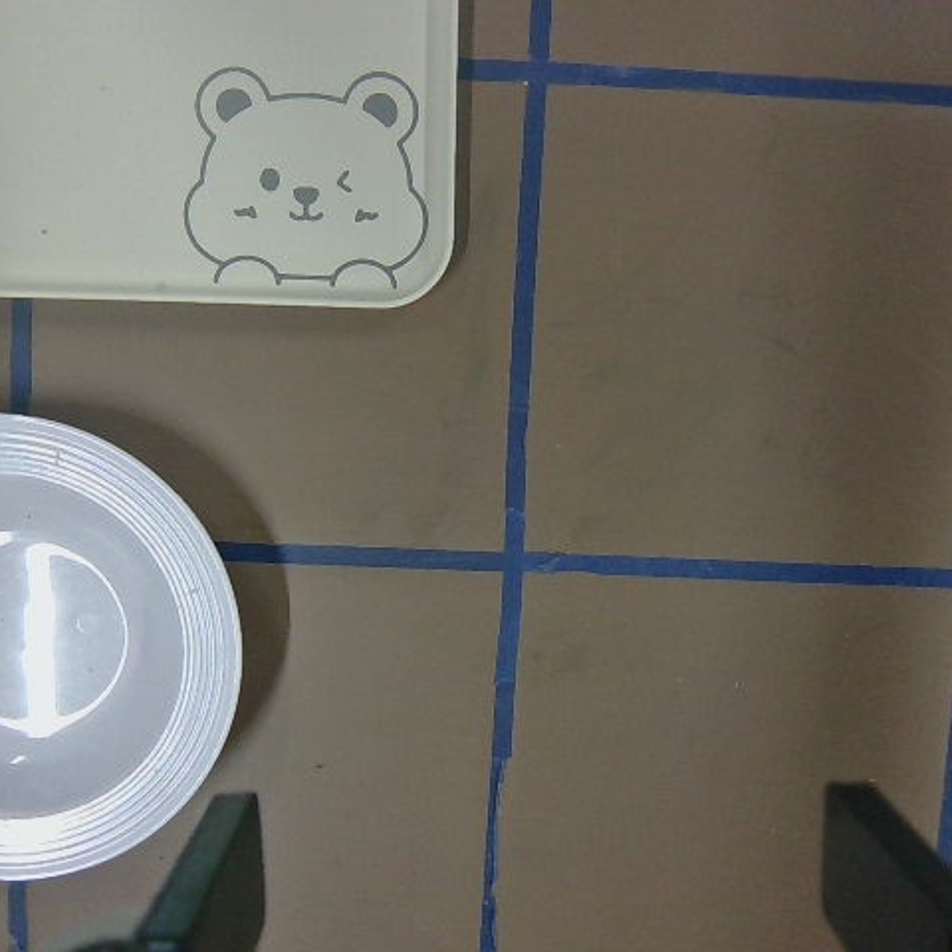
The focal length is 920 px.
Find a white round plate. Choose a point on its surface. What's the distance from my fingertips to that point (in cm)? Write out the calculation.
Where the fingertips would meet: pixel (536, 808), depth ≈ 16.0 cm
White round plate: pixel (18, 641), depth ≈ 45.8 cm
Ahead = object depth − fingertip depth = 45.8 − 16.0 = 29.8 cm
Right of the fingertips ≈ -23.5 cm
Down from the fingertips ≈ 2.5 cm
Straight-line distance = √(ahead² + right² + down²) = √(29.8² + (-23.5)² + 2.5²) = 38.0 cm
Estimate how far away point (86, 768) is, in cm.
45.6
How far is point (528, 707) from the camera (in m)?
0.476
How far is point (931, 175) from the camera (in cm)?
45.2
